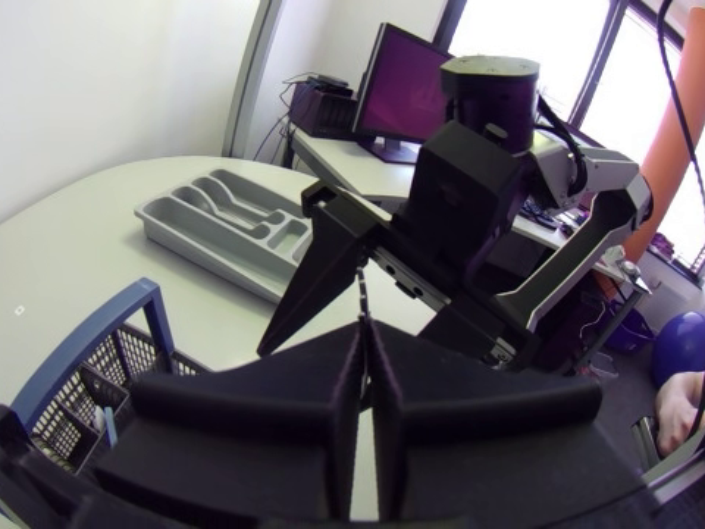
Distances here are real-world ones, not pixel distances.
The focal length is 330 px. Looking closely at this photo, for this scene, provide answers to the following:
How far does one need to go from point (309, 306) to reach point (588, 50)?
2698 mm

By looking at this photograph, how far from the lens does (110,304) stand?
0.578ft

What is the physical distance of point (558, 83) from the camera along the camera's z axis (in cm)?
178.1

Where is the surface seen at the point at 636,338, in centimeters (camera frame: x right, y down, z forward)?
(224.1, 64.9, 188.7)

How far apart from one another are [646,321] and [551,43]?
2.587 m

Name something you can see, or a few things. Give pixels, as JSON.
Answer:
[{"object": "grey organizer", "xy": [225, 221]}]

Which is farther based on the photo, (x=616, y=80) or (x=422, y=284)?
(x=616, y=80)

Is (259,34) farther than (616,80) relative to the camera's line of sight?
No

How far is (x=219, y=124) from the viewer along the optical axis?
3.775 ft

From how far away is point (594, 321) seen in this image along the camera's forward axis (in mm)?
1392

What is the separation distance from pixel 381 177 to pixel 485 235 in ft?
3.538

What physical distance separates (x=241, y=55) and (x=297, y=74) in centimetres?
54.9

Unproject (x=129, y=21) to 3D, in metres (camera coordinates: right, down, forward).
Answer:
(-0.548, -0.565, 0.501)

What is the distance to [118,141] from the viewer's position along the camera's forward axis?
694 mm

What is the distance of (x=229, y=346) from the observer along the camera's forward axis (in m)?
0.434

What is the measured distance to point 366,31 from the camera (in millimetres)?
1693

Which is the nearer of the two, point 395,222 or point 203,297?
point 395,222

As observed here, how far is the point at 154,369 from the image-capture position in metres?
0.252
